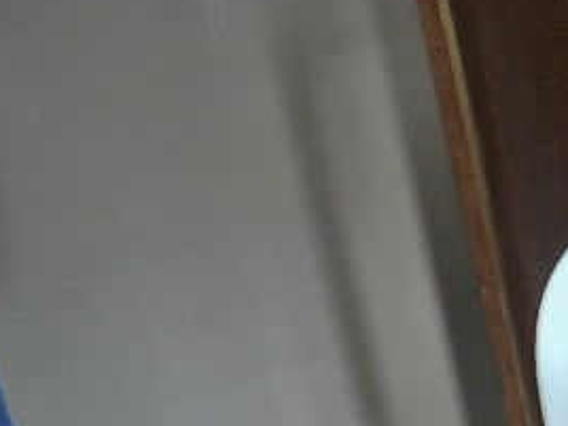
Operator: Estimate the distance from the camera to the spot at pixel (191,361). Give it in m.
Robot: 0.270 m.
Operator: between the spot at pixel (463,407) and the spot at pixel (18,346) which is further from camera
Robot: The spot at pixel (463,407) is more distant.
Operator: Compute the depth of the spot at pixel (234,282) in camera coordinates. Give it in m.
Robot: About 0.273 m from the camera.
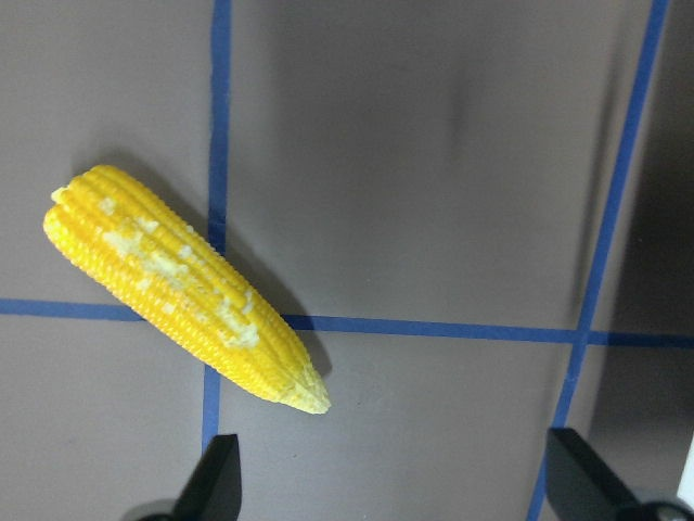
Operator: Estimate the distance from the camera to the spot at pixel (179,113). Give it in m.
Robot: 0.273 m.
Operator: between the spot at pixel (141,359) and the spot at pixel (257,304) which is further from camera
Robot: The spot at pixel (141,359) is more distant.
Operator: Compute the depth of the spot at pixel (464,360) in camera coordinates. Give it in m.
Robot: About 0.347 m from the camera.
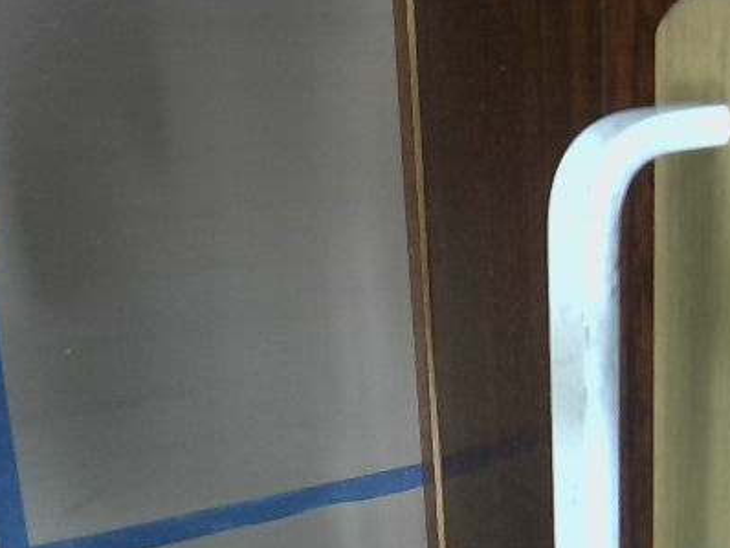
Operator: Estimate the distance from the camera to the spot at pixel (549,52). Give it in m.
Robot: 0.216 m.
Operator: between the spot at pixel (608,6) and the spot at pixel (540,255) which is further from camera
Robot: The spot at pixel (540,255) is more distant.
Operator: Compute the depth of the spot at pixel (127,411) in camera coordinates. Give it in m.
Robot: About 0.298 m from the camera.
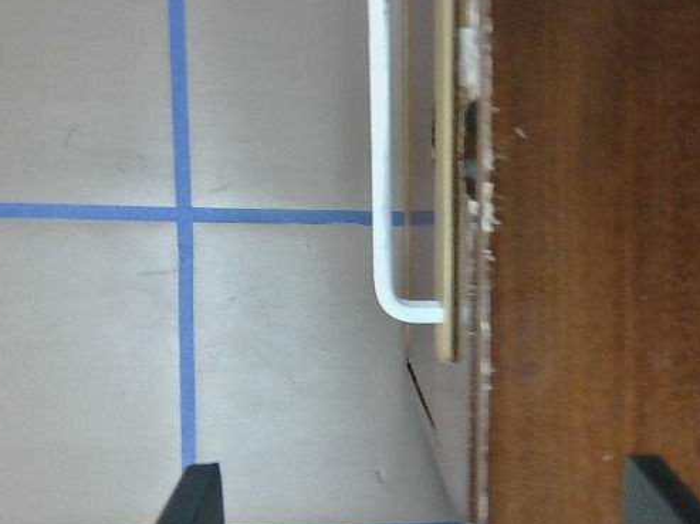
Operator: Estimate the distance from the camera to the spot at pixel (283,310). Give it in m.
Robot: 0.468 m.
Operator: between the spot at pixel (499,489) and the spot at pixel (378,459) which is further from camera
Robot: The spot at pixel (378,459) is more distant.
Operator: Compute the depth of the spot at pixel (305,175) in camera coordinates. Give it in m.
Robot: About 0.449 m from the camera.
